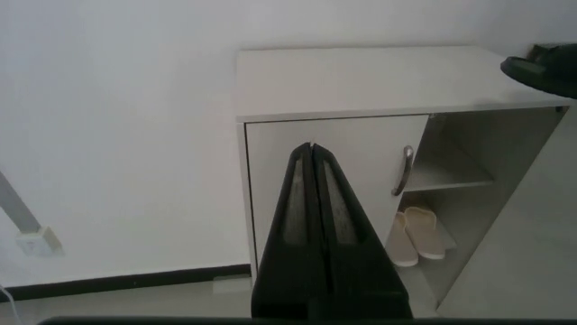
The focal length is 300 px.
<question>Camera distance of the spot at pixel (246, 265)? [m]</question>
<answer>Approximately 0.952 m</answer>
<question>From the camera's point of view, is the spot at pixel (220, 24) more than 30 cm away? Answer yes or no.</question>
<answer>Yes</answer>
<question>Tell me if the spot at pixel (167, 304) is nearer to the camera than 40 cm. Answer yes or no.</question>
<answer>No</answer>
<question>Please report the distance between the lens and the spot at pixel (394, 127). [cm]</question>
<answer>Approximately 36.9 cm</answer>
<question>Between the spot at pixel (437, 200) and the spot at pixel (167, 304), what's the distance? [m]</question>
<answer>Approximately 0.852 m</answer>
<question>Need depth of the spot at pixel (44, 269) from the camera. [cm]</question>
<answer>Approximately 85.7 cm</answer>
